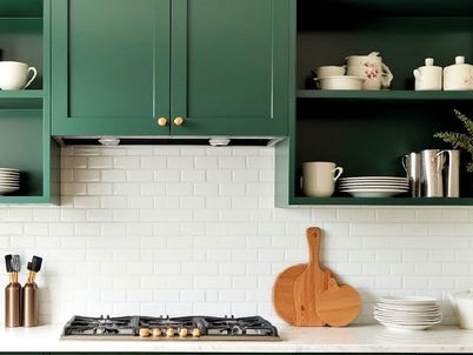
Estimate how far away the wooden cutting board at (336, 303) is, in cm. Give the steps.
Edges: (316, 305), (362, 305)
Physical size ≈ 21.2 cm
Size in the image = 362 − 316 = 46 px
Focal length ≈ 690 px
Distance = focal length × physical size ÷ size in the image = 690 × 21.2 ÷ 46 = 318.0 cm
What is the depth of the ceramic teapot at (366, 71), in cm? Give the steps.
Edges: (346, 72), (392, 72)
Physical size ≈ 20.0 cm
Size in the image = 392 − 346 = 46 px
Distance = focal length × physical size ÷ size in the image = 690 × 20.0 ÷ 46 = 300.0 cm
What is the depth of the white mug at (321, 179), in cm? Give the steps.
Edges: (301, 172), (343, 172)
Physical size ≈ 18.2 cm
Size in the image = 343 − 301 = 42 px
Distance = focal length × physical size ÷ size in the image = 690 × 18.2 ÷ 42 = 299.0 cm
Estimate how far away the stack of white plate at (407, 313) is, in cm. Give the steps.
Edges: (373, 315), (442, 315)
Physical size ≈ 29.4 cm
Size in the image = 442 − 373 = 69 px
Distance = focal length × physical size ÷ size in the image = 690 × 29.4 ÷ 69 = 294.0 cm
